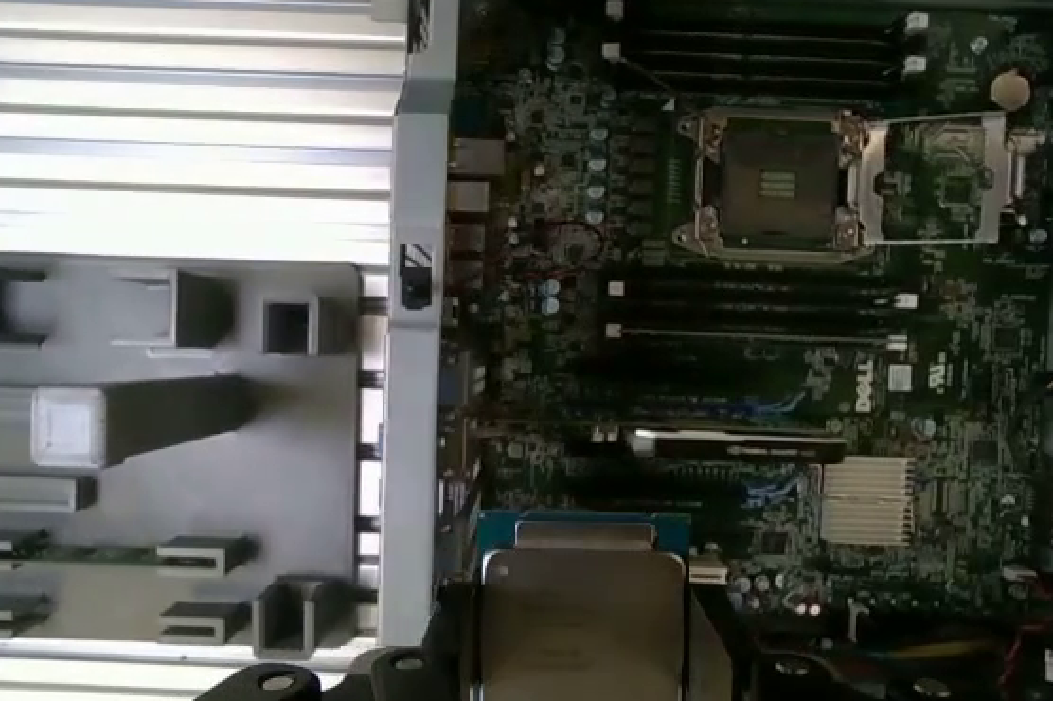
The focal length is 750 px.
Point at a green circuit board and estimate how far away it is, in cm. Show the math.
Location: (764, 343)
Endpoints: (463, 299), (1046, 319)
Size in pixels = √((1046 − 463)² + (319 − 299)²) = 583 px
True size ≈ 29.9 cm
Depth = focal length × true size / size in pixels = 750 × 29.9 / 583 = 38.5 cm
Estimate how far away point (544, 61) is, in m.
0.375
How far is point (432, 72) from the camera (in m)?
0.242
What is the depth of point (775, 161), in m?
0.375
